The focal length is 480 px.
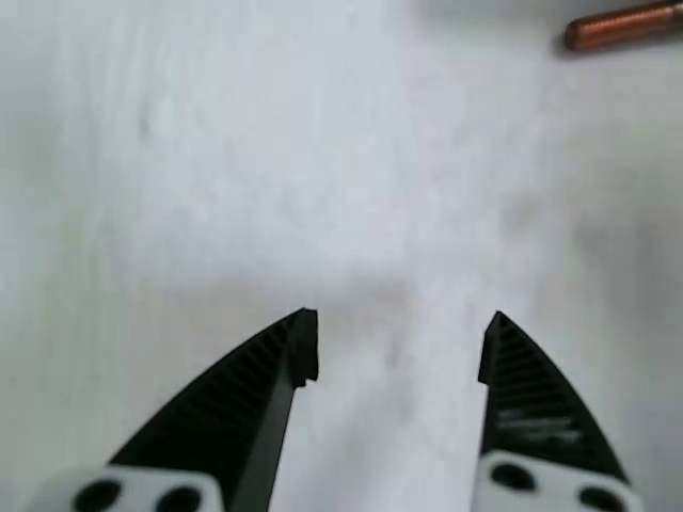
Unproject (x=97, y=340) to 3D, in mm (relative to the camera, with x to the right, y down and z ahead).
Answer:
(-81, 28, 160)

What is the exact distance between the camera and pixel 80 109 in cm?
17.3

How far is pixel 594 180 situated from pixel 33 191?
19.1 cm

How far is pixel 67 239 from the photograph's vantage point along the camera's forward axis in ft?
0.543

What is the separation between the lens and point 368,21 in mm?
174

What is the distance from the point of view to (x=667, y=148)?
0.527 feet

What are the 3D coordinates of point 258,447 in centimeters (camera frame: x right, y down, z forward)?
(-1.5, 3.5, 8.9)

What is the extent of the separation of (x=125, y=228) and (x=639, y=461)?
0.590ft

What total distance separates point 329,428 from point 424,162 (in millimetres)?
92

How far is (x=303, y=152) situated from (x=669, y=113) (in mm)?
125

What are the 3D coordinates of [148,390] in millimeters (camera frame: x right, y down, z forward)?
(-62, 44, 157)

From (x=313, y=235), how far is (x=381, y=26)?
0.080m

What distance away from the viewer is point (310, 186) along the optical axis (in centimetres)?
16.4

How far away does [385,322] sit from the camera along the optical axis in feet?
0.511

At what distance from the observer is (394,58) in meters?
0.171

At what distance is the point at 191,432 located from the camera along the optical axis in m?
0.089

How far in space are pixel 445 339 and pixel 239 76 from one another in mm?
116

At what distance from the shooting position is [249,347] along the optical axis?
4.48 inches
